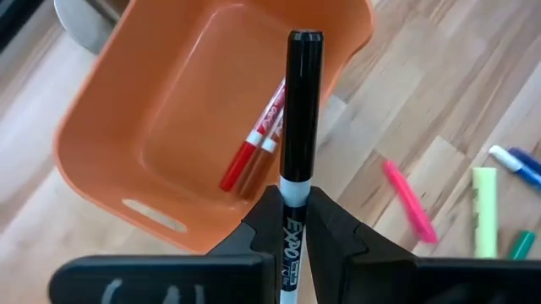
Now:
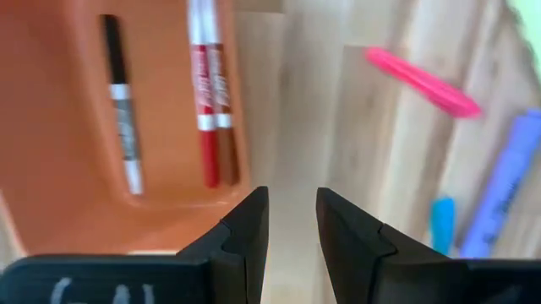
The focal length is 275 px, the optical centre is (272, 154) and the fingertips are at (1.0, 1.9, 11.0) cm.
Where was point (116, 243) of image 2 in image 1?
[113, 184]
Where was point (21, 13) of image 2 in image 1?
out of view
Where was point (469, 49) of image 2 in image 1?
[444, 197]
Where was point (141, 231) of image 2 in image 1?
[135, 187]
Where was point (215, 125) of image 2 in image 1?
[260, 144]
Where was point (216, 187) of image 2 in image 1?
[227, 190]
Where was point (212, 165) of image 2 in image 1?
[234, 172]
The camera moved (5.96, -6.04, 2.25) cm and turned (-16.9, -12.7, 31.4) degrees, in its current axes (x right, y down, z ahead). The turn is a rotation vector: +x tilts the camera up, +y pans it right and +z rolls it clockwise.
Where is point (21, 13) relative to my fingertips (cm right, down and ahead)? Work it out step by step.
Match in image 1: out of view, so can't triangulate
Depth: about 16.9 cm
Right of the camera: about -15.6 cm
Down from the camera: about -8.7 cm
From the fingertips = (right, down, depth) - fingertips = (-15.6, -8.7, 16.9) - (1.0, 1.9, 11.0) = (-16.6, -10.6, 5.9) cm
Between the fingers? no
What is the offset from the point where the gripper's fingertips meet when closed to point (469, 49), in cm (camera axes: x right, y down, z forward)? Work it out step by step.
Match in image 1: (444, 197)
Lens distortion: small
Corrected for the turn = (444, 197) rotated by (16.9, 12.7, -31.4) degrees = (527, -21)
Shift in y = -21 - 49 = -70 px
Pixels from centre = -21 - 154 = -175 px
Depth = (focal length * move down - pixels from centre * move ahead) / shift = (275 * (-6.04) - (-175) * 2.25) / (-70) = (-1661 - (-393.75)) / (-70) = -1267.25 / (-70) = 18.1 cm
Right of the camera: about 13.2 cm
Down from the camera: about -7.0 cm
From the fingertips = (right, down, depth) - fingertips = (13.2, -7.0, 18.1) - (1.0, 1.9, 11.0) = (12.2, -8.9, 7.1) cm
Between the fingers? no
